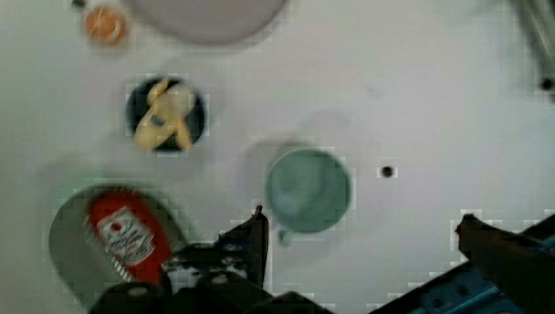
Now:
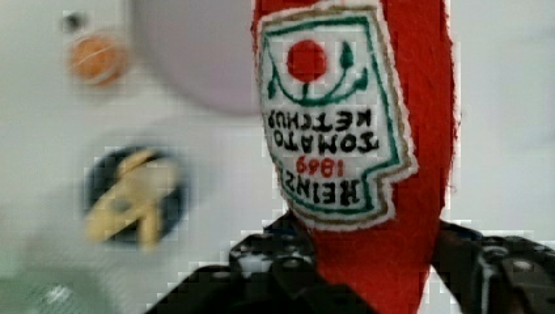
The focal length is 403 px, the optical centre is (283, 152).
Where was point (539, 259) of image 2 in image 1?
on the gripper
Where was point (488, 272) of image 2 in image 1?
on the gripper
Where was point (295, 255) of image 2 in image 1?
on the gripper
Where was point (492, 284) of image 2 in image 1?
on the gripper
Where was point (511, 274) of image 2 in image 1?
on the gripper
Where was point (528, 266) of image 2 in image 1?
on the gripper
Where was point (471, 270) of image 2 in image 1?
on the gripper
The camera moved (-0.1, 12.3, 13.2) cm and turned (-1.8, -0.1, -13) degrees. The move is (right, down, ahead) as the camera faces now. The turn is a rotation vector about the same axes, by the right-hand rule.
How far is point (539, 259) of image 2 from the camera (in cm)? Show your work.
Same point in image 1: it moves with the camera, so can't triangulate
Depth by eye: about 11.6 cm
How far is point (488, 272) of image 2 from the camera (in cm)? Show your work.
Same point in image 1: it moves with the camera, so can't triangulate
Depth by eye: about 11.6 cm
